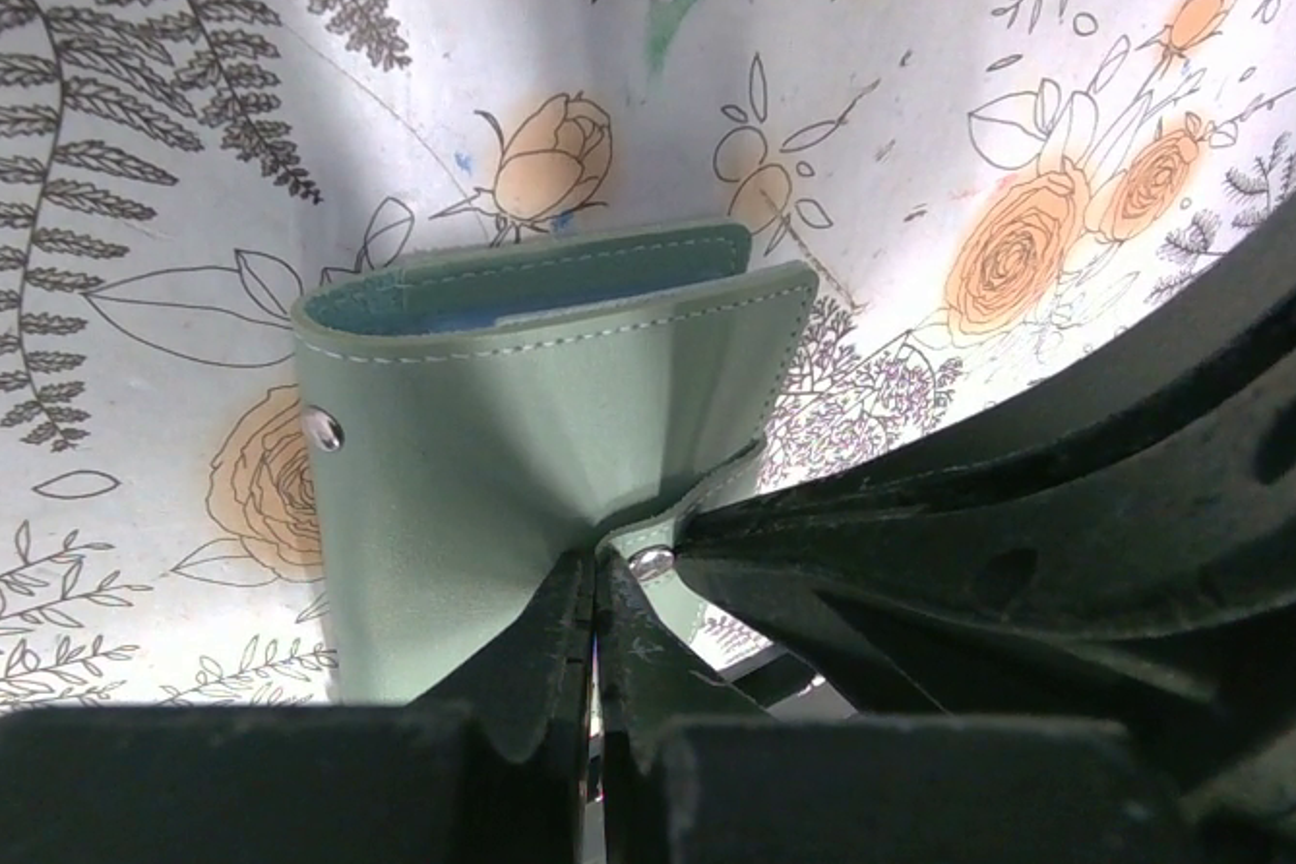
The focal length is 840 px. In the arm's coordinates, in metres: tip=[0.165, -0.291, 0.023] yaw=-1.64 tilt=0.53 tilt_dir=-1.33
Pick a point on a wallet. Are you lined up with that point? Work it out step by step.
Wallet: pixel (541, 378)
Spot straight below the gripper: (554, 516)
Error right in the image ≈ -0.009 m
Error up in the image ≈ 0.046 m
Image right, in the arm's axes = (cos(yaw), sin(yaw)) = (cos(-1.64), sin(-1.64)) = (-0.069, -0.998)
Image up, in the arm's axes = (-sin(yaw), cos(yaw)) = (0.998, -0.069)
Move = error right × image right + error up × image up = -0.009 × (-0.069, -0.998) + 0.046 × (0.998, -0.069) = (0.047, 0.006) m
New position = tip + move = (0.165, -0.291) + (0.047, 0.006) = (0.212, -0.285) m
Distance to move = √(0.047² + 0.006²) = 0.047 m
Lined up (within 0.02 m)? 0.047 ≥ 0.02, so no
